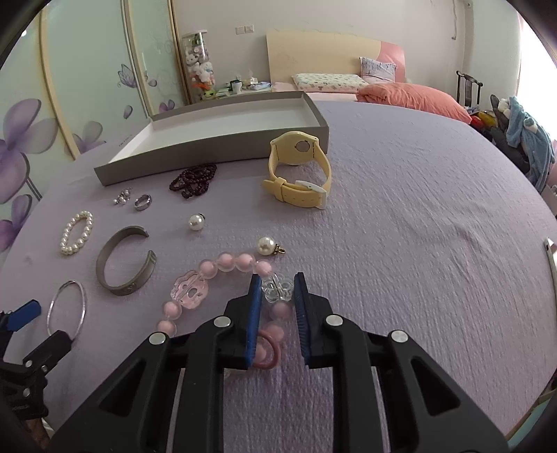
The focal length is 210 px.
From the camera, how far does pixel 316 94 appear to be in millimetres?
1462

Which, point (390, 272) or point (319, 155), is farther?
point (319, 155)

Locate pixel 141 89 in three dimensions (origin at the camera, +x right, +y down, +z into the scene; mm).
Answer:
(-950, -952, 1045)

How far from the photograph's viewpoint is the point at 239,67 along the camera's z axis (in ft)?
5.555

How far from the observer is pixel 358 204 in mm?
174

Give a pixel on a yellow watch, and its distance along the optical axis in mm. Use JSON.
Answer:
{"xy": [299, 171], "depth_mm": 212}

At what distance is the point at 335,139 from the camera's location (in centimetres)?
26.1

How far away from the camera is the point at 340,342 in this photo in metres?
0.064

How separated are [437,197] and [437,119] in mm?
365

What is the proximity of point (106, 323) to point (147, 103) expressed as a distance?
161.0cm

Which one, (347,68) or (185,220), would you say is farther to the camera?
(347,68)

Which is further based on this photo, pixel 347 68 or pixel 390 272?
pixel 347 68

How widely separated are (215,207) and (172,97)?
6.451 feet

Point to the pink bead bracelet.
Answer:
(195, 296)

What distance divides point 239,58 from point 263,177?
2171 millimetres

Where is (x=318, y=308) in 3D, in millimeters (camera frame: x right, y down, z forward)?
(17, 34, 84)

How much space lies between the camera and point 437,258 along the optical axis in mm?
130

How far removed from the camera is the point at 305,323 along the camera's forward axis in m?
0.078

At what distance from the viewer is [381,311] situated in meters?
0.111
